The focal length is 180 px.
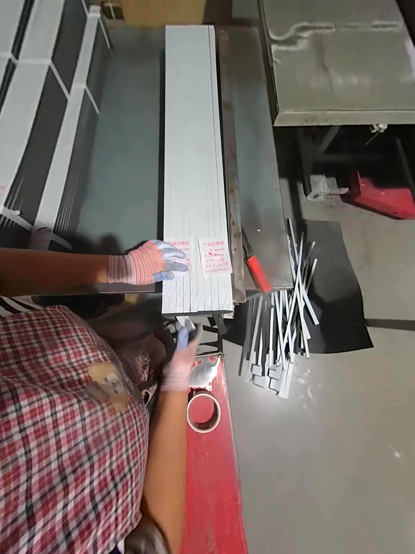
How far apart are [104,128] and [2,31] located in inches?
12.92

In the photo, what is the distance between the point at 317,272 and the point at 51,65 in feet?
5.43

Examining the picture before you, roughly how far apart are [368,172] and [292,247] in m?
1.01

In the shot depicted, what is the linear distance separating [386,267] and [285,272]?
149.8 cm

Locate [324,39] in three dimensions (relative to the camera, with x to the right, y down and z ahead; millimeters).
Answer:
(462, -933, 709)

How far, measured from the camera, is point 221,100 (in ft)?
1.95

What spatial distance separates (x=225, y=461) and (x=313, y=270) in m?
1.33

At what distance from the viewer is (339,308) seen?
1.24m

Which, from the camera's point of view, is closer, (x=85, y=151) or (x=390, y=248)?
(x=85, y=151)

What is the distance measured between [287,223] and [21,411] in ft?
5.30

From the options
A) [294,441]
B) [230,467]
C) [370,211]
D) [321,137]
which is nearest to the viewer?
[230,467]

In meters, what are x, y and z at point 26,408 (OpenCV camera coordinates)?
(-0.166, 0.120, 0.165)

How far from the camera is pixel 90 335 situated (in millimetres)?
281

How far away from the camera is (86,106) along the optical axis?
59.6cm

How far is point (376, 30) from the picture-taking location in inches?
28.81

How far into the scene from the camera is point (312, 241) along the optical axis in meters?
1.42

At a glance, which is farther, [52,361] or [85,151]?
[85,151]

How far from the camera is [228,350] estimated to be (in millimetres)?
1307

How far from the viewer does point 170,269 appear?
0.43 m

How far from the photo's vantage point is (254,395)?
4.077 feet

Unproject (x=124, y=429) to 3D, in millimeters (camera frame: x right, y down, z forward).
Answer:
(-101, 184, 217)

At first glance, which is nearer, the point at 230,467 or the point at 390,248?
the point at 230,467

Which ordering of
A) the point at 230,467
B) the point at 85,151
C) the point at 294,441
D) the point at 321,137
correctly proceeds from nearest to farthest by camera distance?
the point at 230,467
the point at 85,151
the point at 294,441
the point at 321,137
